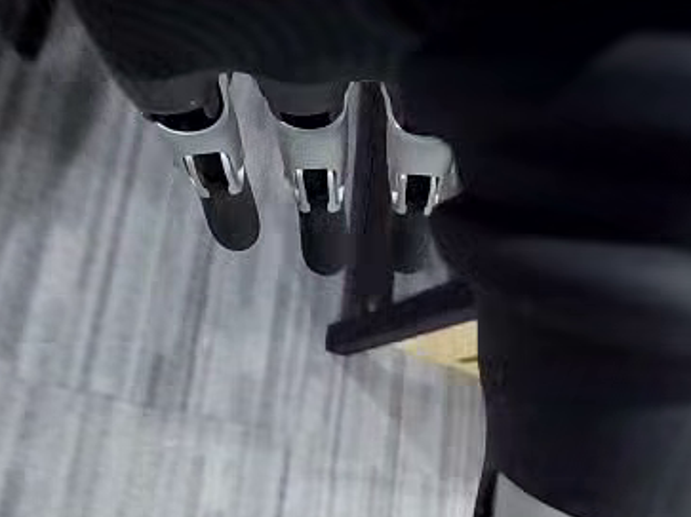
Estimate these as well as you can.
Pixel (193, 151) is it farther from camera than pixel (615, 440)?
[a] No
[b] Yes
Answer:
b
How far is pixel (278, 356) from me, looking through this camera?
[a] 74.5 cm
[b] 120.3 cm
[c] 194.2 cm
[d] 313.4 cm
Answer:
a
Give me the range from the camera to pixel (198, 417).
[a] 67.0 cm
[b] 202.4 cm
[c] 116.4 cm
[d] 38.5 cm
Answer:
a
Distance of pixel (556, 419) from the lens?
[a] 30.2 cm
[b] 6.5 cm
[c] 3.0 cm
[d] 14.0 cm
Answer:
b
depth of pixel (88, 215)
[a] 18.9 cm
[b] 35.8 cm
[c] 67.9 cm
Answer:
c
